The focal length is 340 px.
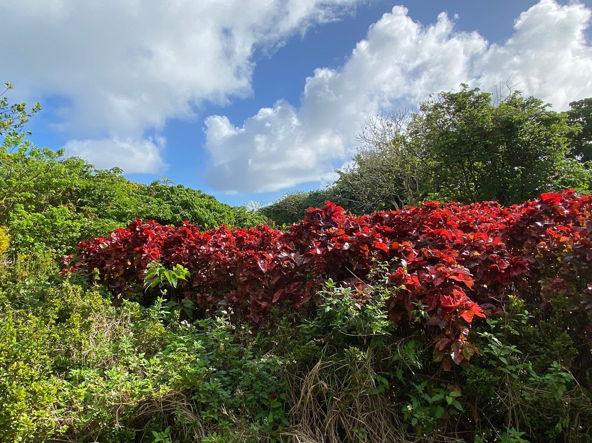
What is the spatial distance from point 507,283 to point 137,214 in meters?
5.83

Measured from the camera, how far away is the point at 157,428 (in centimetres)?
175

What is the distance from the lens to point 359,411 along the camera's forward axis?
1751 millimetres

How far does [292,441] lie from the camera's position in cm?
171

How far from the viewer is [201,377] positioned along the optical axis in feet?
6.13

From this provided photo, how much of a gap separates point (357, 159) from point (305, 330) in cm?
1443

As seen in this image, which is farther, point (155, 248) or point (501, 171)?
point (501, 171)

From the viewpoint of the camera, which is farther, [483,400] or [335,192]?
[335,192]

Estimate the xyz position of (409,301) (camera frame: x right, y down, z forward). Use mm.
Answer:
(573, 405, 1737)

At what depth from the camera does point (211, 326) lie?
267 centimetres

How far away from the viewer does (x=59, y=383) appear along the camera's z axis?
1.76 metres

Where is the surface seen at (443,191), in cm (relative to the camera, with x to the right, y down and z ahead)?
(482, -97, 1128)

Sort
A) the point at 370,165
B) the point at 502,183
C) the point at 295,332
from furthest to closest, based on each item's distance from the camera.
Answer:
the point at 370,165 > the point at 502,183 > the point at 295,332

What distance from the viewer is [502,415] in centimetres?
178

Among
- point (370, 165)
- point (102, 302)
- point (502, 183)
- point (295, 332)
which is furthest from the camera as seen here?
point (370, 165)

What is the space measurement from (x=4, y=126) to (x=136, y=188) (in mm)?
2778

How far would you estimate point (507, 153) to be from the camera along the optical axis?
9.37 m

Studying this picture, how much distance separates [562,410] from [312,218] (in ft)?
5.66

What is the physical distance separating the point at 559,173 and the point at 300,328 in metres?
9.42

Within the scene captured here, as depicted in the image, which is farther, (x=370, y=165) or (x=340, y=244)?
(x=370, y=165)

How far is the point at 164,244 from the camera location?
132 inches

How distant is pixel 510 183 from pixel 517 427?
8688 mm

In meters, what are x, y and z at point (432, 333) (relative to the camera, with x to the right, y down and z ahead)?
(0.75, 0.61, 1.87)
